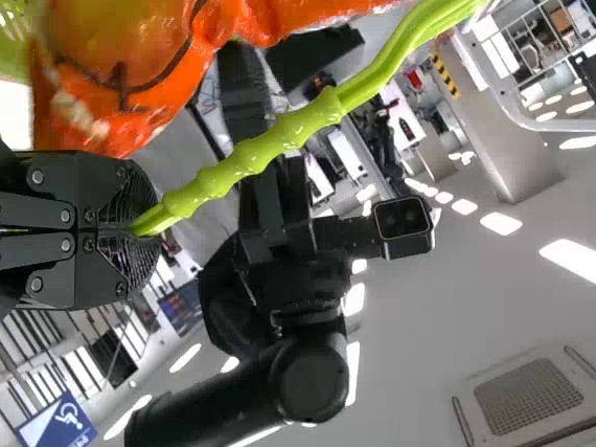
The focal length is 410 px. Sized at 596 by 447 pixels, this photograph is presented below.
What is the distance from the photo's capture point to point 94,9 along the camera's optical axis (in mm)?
190

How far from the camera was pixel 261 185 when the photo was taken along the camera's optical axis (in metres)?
0.297

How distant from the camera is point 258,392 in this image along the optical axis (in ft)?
1.265

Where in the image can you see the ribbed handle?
[280, 134]

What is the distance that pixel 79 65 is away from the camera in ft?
0.644

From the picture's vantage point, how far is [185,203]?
0.177m

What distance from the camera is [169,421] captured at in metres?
0.395

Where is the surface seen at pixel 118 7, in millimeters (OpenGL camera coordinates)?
(-82, 99, -189)

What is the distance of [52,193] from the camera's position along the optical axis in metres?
0.132

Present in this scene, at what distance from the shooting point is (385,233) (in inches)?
13.09

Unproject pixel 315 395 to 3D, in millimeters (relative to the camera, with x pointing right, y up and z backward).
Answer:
(16, -160, -379)
